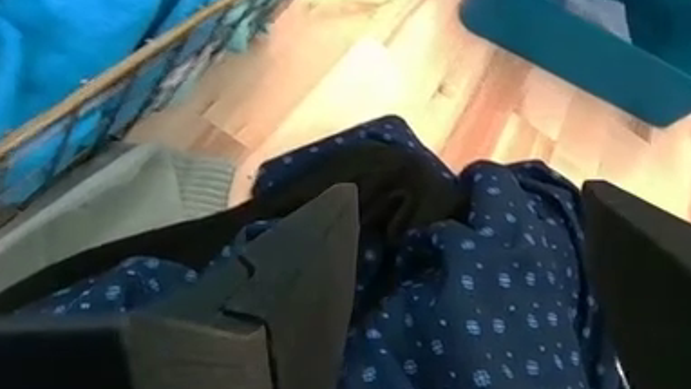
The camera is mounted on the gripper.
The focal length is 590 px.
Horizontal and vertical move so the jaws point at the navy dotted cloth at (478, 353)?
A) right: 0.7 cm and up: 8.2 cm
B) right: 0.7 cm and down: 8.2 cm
B
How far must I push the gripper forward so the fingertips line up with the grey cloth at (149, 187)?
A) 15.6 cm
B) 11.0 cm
A
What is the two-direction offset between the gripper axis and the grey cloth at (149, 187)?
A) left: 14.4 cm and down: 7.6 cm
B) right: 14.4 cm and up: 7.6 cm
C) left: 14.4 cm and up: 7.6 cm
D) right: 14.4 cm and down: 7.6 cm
A
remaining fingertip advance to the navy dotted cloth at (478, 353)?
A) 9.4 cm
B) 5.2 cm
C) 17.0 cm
B
